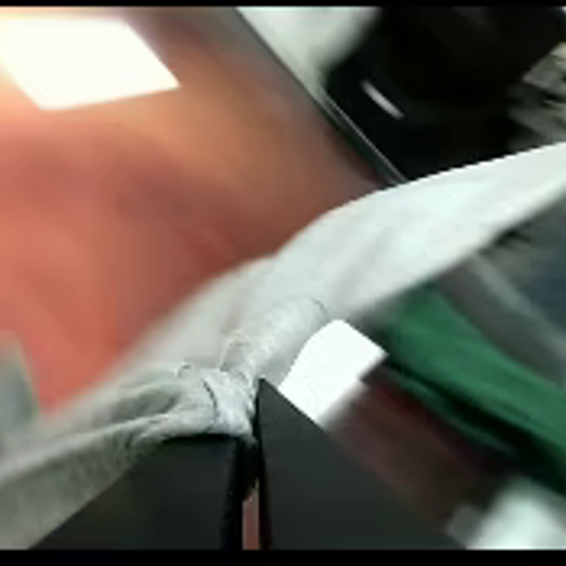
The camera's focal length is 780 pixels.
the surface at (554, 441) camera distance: 96 cm.
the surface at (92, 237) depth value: 83 cm.
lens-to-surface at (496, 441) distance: 96 cm.
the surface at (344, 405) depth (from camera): 89 cm.
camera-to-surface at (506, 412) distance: 96 cm.
